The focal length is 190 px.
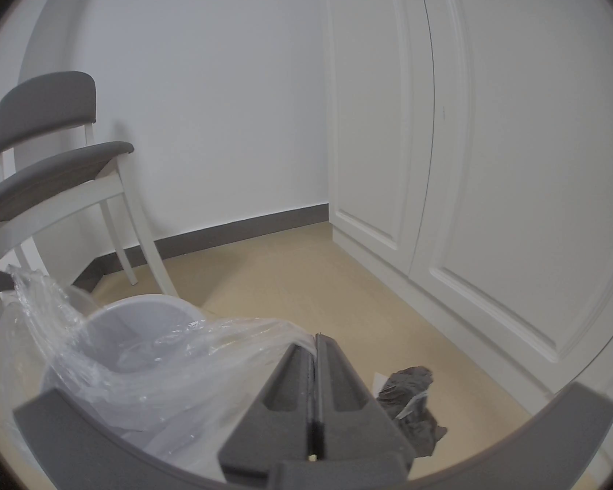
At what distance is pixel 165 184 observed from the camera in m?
0.606

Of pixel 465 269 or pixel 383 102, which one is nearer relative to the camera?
pixel 465 269

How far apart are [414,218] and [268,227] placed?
640mm

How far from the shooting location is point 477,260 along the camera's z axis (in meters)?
0.241

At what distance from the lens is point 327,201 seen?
0.915 metres

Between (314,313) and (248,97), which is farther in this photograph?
(248,97)

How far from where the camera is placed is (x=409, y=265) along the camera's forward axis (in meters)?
0.395

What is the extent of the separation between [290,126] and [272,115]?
8.8cm

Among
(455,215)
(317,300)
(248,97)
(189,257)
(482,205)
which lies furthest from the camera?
(189,257)

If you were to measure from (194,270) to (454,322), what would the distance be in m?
0.794

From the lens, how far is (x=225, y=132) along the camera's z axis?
0.619 meters

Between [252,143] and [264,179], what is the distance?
15.6cm

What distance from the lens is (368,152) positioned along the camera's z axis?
42.9cm

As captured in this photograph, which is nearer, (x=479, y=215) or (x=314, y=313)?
(x=479, y=215)

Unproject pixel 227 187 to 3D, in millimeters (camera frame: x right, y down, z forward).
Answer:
(-321, -229, 712)

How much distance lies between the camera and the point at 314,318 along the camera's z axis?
1.430 ft

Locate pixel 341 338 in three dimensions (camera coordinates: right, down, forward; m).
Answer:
(0.075, 0.202, 0.380)

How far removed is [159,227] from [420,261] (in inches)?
35.74

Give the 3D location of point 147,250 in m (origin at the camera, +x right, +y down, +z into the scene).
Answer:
(-0.329, 0.012, 0.322)

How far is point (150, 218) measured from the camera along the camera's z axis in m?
0.633

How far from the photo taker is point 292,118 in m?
0.683

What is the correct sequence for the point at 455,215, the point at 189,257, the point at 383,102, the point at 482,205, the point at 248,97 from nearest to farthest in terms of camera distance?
the point at 482,205 < the point at 455,215 < the point at 383,102 < the point at 248,97 < the point at 189,257

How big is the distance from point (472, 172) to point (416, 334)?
0.343m
